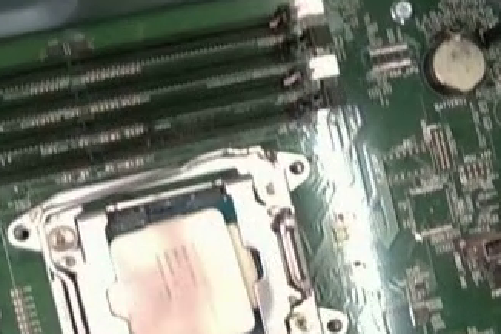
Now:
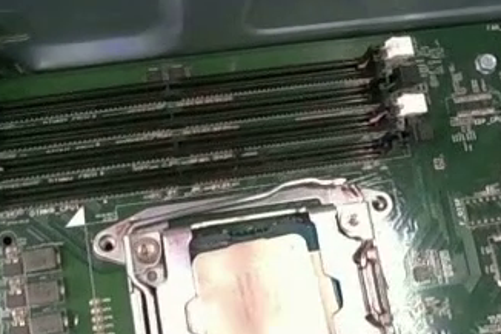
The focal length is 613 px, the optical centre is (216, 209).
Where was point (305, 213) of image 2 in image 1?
[221, 185]
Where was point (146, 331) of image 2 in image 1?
[70, 317]
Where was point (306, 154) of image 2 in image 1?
[220, 122]
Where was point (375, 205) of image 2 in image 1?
[293, 169]
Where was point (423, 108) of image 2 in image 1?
[333, 71]
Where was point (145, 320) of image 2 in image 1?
[68, 307]
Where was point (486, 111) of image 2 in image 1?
[402, 62]
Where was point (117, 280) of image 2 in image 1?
[36, 269]
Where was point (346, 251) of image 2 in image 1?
[264, 220]
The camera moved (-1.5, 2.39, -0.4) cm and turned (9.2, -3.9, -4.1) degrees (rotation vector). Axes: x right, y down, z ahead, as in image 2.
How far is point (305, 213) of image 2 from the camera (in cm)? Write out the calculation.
In image 1: (221, 185)
Lens distortion: small
With the camera's turn undone = (221, 185) rotated by (-9.2, 3.9, 4.1) degrees = (261, 286)
Parallax in y = 286 - 213 = 73 px
Pixels from centre = 286 - 209 = 77 px
Depth = (focal length * move down - pixels from centre * move ahead) / parallax = (613 * 2.39 - 77 * (-0.4)) / 73 = (1465.07 - (-30.8)) / 73 = 1495.87 / 73 = 20.5 cm
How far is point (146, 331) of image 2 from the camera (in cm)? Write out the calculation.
In image 1: (70, 317)
Lens distortion: small
With the camera's turn undone = (70, 317) rotated by (-9.2, 3.9, 4.1) degrees = (97, 410)
Parallax in y = 410 - 331 = 79 px
Pixels from centre = 410 - 209 = 201 px
Depth = (focal length * move down - pixels from centre * move ahead) / parallax = (613 * 2.39 - 201 * (-0.4)) / 79 = (1465.07 - (-80.4)) / 79 = 1545.47 / 79 = 19.6 cm
